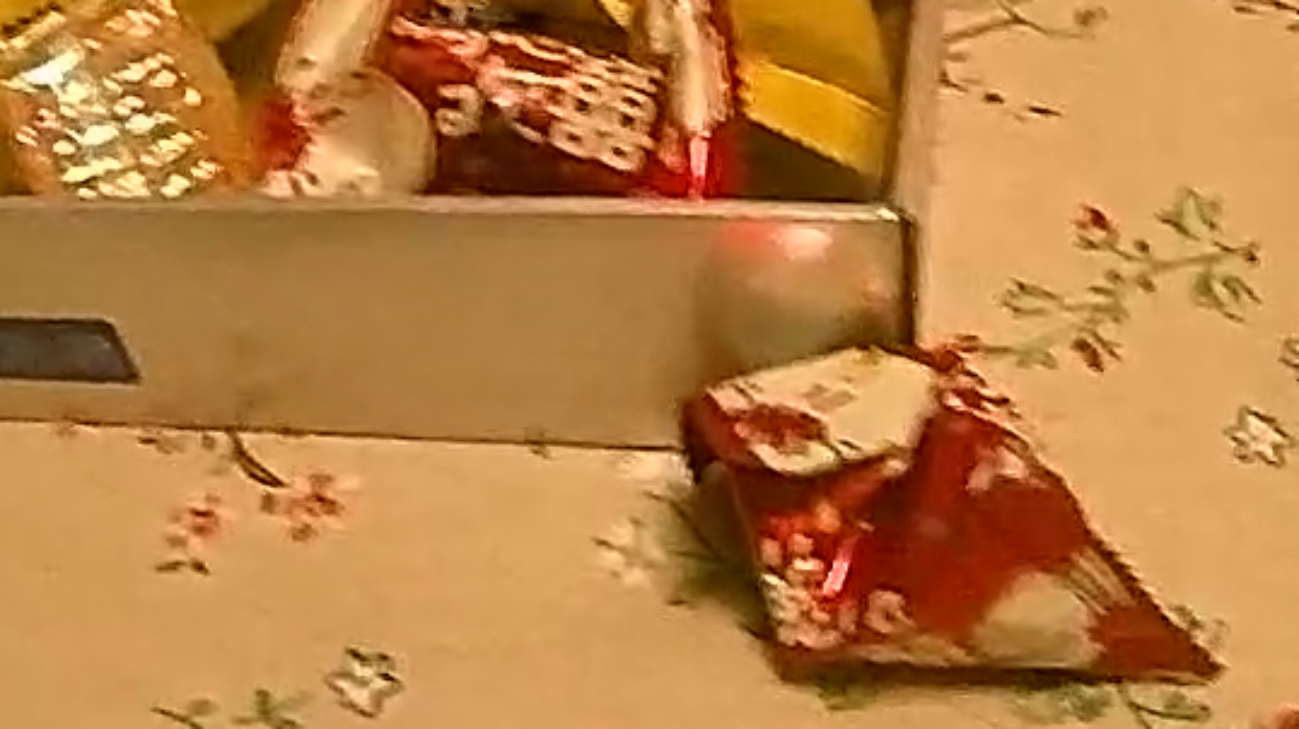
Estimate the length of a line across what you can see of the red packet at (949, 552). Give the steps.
Actual size ≈ 4.0 cm
Edge pixels: (947, 670), (954, 357)
Size in the image = √((954 - 947)² + (670 - 357)²) = 313 px
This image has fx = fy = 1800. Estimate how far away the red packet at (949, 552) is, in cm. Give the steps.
Distance from the camera = focal length · actual size / size in the image = 1800 · 4.0 / 313 = 23.0 cm
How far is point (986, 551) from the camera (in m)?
0.207
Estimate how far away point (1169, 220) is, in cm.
28.2
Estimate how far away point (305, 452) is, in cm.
25.2
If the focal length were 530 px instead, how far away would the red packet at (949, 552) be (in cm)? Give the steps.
Distance from the camera = focal length · actual size / size in the image = 530 · 4.0 / 313 = 6.8 cm
